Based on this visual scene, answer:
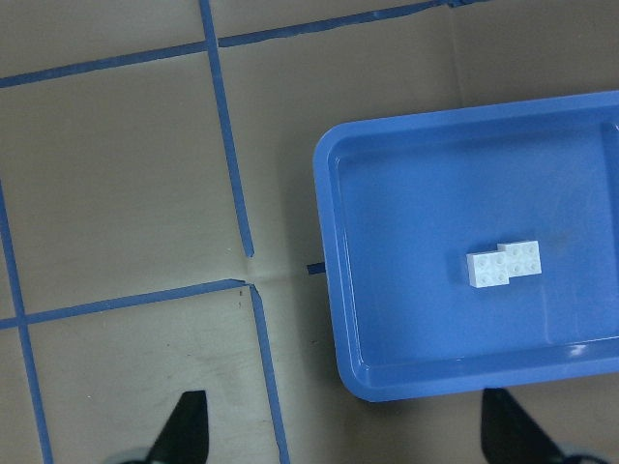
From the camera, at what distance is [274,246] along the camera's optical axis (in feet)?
1.489

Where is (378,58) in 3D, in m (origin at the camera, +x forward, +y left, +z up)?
(0.449, -0.065, 0.174)

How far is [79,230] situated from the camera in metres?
0.454

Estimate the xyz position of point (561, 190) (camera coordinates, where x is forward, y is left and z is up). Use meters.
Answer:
(0.450, -0.250, 0.041)

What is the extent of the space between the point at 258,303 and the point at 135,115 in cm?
22.7

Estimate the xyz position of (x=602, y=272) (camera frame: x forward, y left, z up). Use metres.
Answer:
(0.452, -0.292, -0.042)

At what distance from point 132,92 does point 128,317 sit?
22.8 centimetres

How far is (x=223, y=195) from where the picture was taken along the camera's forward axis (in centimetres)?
45.3

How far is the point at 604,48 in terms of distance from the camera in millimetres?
447

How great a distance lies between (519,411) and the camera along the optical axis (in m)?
0.127

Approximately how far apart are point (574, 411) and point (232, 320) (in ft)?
1.185

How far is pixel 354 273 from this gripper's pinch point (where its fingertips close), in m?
0.295

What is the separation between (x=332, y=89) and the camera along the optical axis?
45.0 centimetres

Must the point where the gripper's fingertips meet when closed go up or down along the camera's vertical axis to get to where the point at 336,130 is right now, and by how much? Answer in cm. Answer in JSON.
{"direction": "up", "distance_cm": 15.2}

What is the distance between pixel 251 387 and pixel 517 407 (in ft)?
1.197

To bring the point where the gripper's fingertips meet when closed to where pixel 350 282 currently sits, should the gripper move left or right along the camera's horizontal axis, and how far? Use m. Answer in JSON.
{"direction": "right", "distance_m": 0.025}

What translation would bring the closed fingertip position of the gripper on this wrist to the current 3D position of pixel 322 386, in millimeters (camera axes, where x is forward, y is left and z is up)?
(296, 3, -100)

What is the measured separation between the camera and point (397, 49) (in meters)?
0.449

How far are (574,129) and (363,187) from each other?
22.0 centimetres

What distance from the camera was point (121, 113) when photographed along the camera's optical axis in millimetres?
451

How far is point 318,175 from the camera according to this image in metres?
0.419

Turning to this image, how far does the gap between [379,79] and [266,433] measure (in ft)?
1.238
